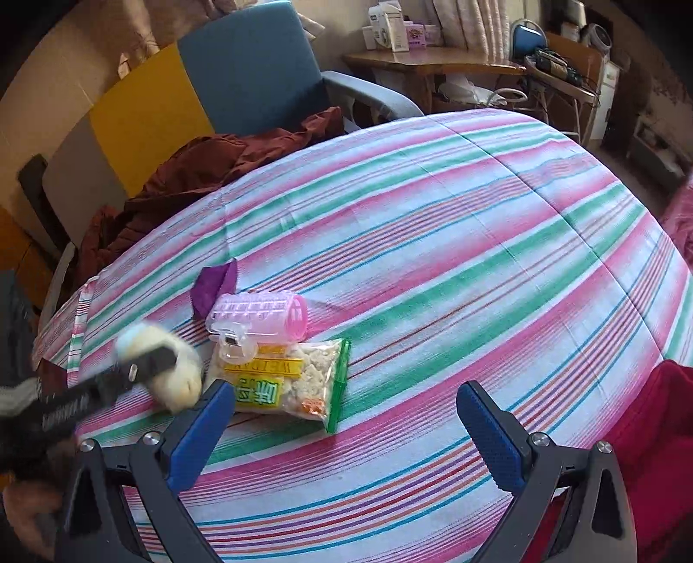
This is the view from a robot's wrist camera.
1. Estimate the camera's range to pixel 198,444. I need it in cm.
7.2 centimetres
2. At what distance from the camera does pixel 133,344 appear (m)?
0.154 metres
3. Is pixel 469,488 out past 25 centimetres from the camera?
No
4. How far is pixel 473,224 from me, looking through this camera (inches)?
8.3 inches
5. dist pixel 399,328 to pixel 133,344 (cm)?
20.0 centimetres
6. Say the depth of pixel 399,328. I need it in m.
0.180 metres
